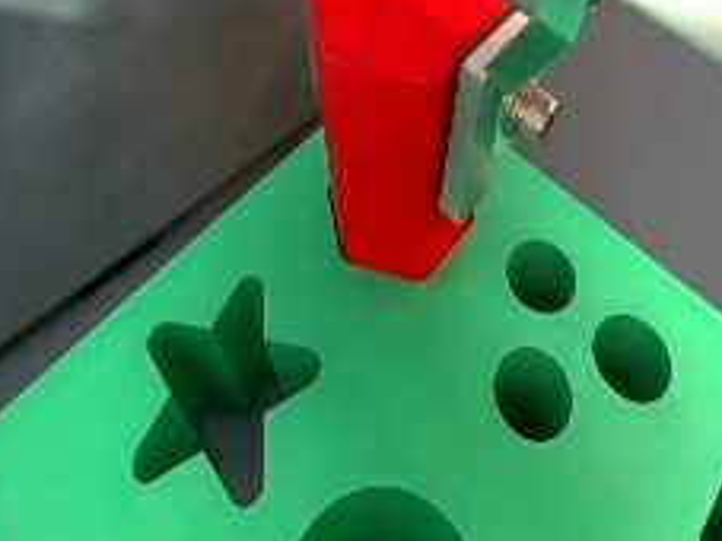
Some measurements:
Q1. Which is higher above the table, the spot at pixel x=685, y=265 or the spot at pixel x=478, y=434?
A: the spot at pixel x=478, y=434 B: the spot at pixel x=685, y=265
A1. A

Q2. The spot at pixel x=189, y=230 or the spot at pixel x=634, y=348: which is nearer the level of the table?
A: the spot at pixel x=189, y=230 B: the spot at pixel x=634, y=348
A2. A

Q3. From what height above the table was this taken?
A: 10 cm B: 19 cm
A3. B

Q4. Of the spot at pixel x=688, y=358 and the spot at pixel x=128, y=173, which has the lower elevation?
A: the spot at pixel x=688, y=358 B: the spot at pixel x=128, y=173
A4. B

